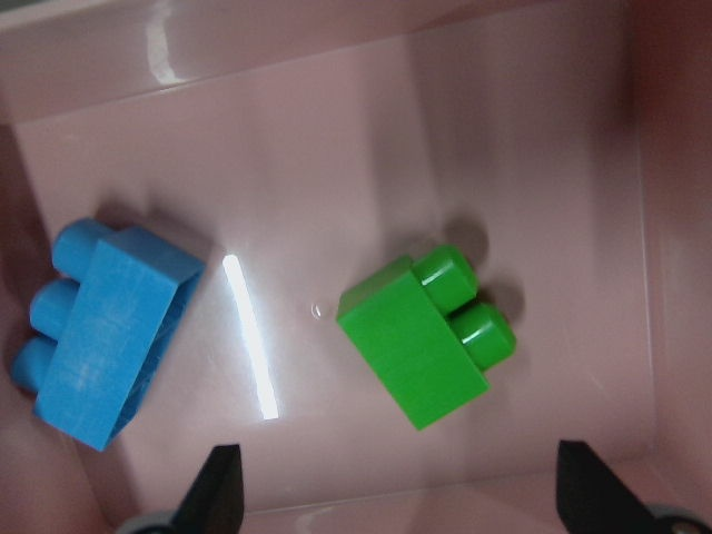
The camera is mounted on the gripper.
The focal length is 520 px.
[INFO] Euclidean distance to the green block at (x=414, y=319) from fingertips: 6.9cm
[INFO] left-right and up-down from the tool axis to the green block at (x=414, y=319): 1.2cm right, then 2.9cm up
